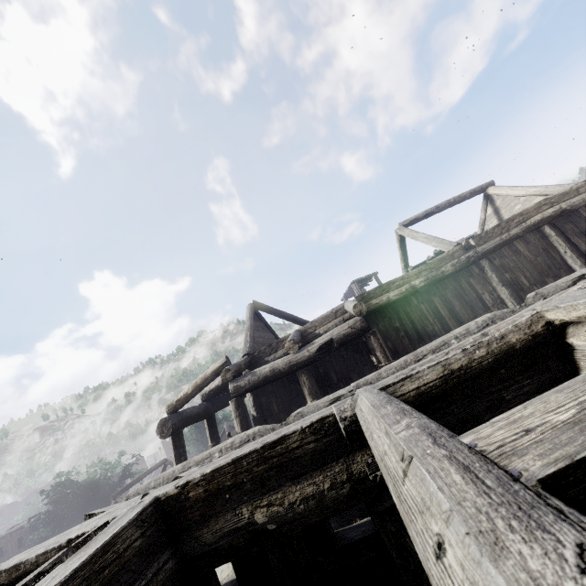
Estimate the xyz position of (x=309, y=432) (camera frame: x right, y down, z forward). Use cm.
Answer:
(16, 136, 285)

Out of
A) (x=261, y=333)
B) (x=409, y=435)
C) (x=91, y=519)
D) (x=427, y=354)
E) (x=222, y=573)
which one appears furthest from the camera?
(x=261, y=333)

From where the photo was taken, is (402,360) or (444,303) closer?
(402,360)

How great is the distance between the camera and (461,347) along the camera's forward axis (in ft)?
9.32

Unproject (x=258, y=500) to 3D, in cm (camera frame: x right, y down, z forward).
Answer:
(-33, 198, 280)

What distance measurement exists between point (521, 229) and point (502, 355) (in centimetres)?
1005

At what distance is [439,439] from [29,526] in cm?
4769

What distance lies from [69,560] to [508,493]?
310 centimetres

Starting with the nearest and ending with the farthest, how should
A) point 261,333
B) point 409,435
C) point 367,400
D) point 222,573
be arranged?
point 409,435 → point 367,400 → point 222,573 → point 261,333

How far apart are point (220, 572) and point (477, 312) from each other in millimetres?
11855

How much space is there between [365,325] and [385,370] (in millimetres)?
3543

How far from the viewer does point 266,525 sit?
271 centimetres

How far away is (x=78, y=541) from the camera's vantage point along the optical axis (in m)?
2.73

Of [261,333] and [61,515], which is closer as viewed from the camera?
[261,333]

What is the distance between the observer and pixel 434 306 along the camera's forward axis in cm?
1033

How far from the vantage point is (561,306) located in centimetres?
249

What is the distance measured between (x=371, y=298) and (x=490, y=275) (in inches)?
160

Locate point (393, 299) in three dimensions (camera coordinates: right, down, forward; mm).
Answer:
(3606, 247, 10539)

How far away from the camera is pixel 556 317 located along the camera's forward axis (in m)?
2.61

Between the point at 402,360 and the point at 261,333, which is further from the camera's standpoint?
the point at 261,333

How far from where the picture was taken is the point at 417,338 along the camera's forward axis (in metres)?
10.2

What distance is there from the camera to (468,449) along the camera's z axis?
37.7 inches

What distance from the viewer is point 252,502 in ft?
9.23
